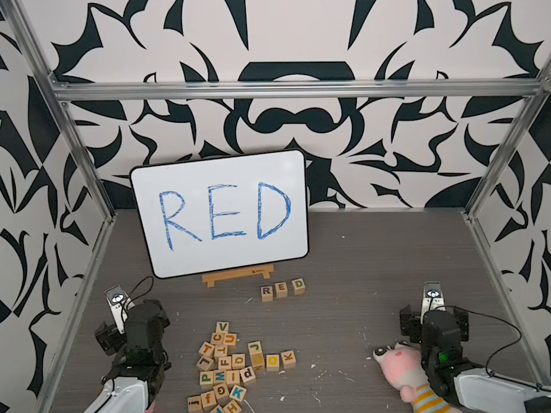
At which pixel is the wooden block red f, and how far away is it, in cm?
(208, 400), 83.5 cm
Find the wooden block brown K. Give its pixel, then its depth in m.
(289, 359), 0.892 m
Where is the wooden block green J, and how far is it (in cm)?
(254, 348), 90.6 cm
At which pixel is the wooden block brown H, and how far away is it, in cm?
(231, 409), 81.9 cm
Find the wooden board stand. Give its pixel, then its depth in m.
(210, 278), 1.002 m
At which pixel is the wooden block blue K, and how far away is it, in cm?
(237, 392), 84.1 cm
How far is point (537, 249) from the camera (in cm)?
98.5
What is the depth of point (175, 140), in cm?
107.5
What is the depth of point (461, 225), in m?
1.23
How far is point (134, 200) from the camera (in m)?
0.91
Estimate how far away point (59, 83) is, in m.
0.92
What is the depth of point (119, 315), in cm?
74.8
